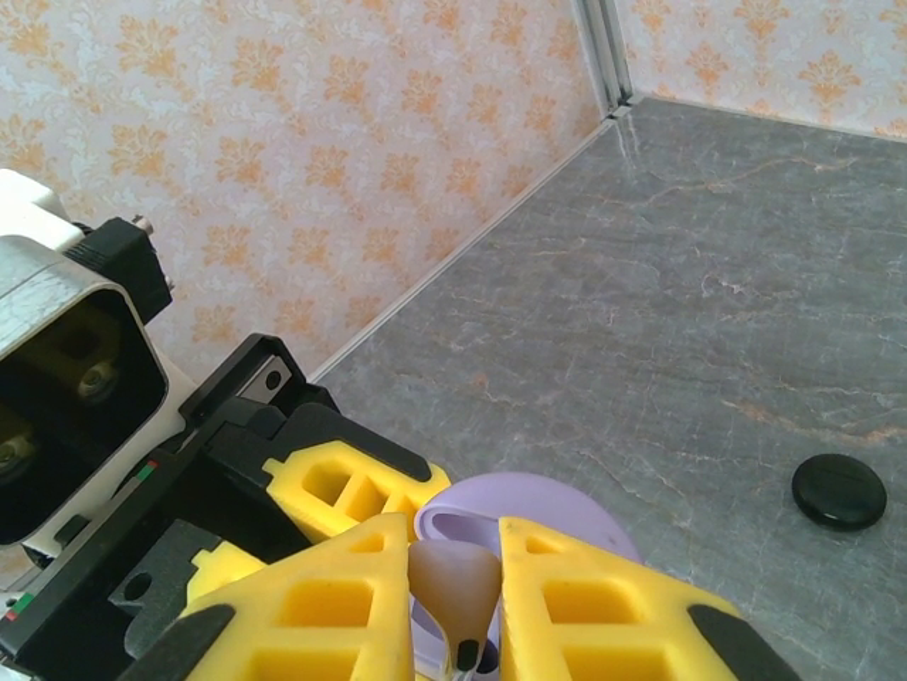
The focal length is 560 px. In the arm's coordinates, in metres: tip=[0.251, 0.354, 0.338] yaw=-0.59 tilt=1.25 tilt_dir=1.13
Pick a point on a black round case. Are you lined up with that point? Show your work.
Black round case: pixel (839, 494)
Going straight down, the gripper lands at: (461, 544)
Offset right in the image: about 0.123 m
Offset up in the image: about 0.123 m
Image right, in the arm's axes = (cos(yaw), sin(yaw)) = (cos(-0.59), sin(-0.59)) = (0.831, -0.556)
Image up, in the arm's axes = (-sin(yaw), cos(yaw)) = (0.556, 0.831)
Move = offset right * image right + offset up * image up = 0.123 * (0.831, -0.556) + 0.123 * (0.556, 0.831) = (0.171, 0.034) m
New position = tip + move = (0.251, 0.354) + (0.171, 0.034) = (0.422, 0.388) m
Distance to move = sqrt(0.171^2 + 0.034^2) = 0.174 m
Lined up (within 0.02 m)? 0.174 >= 0.02, so no
